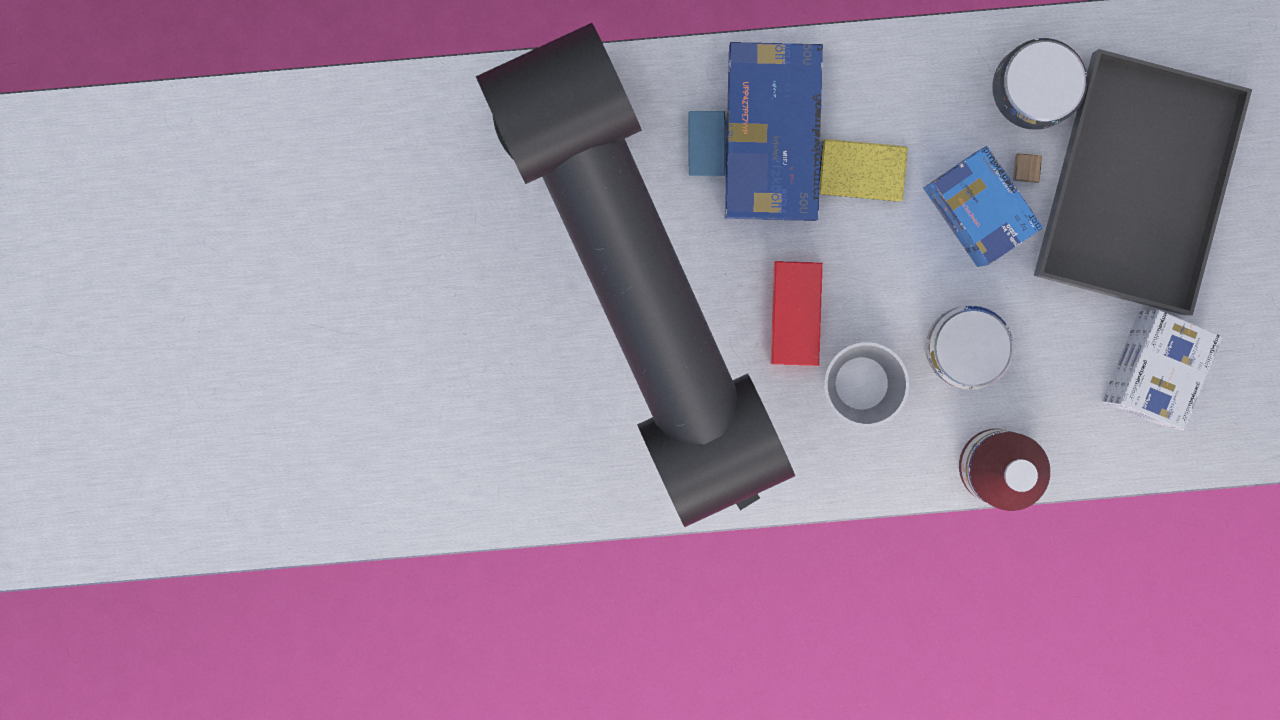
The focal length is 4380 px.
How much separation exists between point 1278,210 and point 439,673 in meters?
1.19

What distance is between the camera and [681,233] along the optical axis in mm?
4435

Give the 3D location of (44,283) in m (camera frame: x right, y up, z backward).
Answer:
(-0.603, 0.077, -4.436)

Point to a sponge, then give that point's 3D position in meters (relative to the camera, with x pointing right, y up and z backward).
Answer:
(863, 170), at (0.225, 0.191, -4.409)

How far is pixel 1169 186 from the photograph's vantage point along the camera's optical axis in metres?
4.43

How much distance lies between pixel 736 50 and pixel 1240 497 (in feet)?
3.35

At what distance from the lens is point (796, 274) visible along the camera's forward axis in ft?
14.40

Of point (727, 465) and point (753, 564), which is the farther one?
point (753, 564)

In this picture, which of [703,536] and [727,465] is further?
[703,536]

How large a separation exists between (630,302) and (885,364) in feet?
1.97

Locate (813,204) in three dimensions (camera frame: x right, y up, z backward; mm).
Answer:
(173, 155, -4365)

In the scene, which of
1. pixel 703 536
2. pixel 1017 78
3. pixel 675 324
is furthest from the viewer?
pixel 703 536

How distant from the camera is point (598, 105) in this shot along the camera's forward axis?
3.75 metres

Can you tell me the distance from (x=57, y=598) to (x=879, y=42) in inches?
49.37

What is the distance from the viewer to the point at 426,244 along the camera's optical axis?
4.43 meters

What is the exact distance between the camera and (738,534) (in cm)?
504.9

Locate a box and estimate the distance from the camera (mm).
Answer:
(983,207), 4278 mm

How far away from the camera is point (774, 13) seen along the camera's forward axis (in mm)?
5045

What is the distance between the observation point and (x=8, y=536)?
4.44 m
